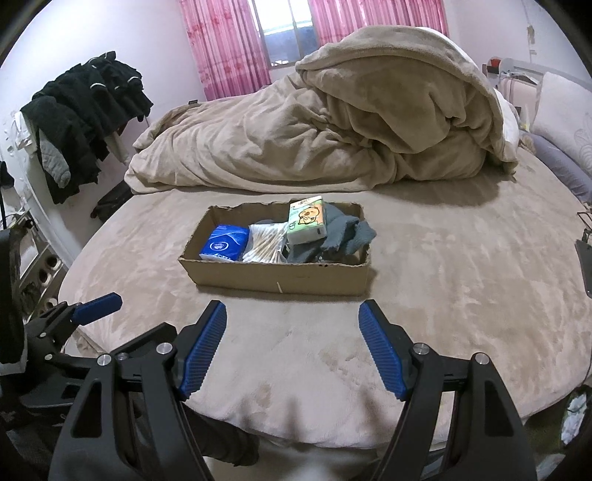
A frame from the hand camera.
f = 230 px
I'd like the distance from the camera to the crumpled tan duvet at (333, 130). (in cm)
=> 45.5 centimeters
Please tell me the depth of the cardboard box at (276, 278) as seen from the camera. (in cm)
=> 28.1 centimeters
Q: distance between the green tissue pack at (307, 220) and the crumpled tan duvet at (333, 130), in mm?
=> 299 millimeters
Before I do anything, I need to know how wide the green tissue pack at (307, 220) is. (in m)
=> 0.046 meters
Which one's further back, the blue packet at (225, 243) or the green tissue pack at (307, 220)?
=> The blue packet
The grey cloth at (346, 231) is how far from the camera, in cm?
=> 25.8 centimeters
